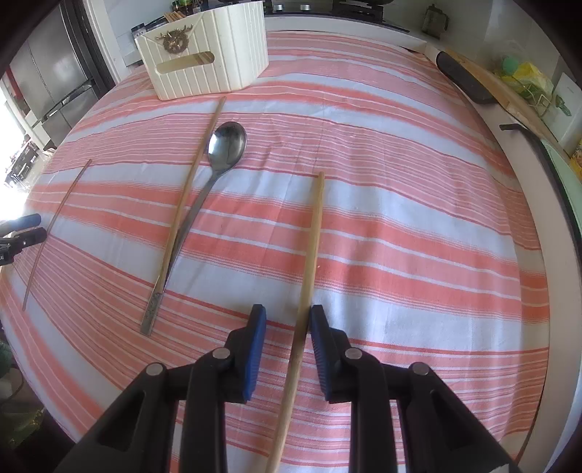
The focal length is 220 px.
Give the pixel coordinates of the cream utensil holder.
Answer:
(207, 66)

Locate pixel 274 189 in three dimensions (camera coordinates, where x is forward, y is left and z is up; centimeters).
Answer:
(16.1, 0.9, 4.6)

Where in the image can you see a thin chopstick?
[59,209]

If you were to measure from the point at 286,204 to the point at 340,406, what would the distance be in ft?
0.441

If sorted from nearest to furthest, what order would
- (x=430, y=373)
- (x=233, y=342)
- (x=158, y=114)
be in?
(x=430, y=373) < (x=233, y=342) < (x=158, y=114)

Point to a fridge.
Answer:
(55, 80)

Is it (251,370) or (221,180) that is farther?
(221,180)

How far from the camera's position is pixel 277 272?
0.136 m

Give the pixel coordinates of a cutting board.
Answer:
(509, 98)

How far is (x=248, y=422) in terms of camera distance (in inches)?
3.89

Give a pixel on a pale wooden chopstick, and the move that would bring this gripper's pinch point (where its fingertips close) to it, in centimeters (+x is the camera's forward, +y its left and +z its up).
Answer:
(309,262), offset (0.7, -1.3, 3.0)

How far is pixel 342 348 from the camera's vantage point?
7.7 cm

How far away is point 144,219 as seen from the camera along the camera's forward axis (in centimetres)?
15.6

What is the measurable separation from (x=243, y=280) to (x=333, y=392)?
3.53 inches

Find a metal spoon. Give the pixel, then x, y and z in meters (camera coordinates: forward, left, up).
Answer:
(215,171), at (0.171, 0.060, 0.067)

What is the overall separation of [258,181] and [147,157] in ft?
0.449

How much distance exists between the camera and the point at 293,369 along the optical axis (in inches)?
4.33

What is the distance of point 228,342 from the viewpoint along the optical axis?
0.085 m

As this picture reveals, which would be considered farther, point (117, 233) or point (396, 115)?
point (396, 115)

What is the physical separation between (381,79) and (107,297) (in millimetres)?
415

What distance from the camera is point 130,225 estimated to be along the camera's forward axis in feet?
0.508

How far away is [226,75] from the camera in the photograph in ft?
0.678

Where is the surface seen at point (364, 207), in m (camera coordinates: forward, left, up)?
(0.149, -0.054, 0.031)
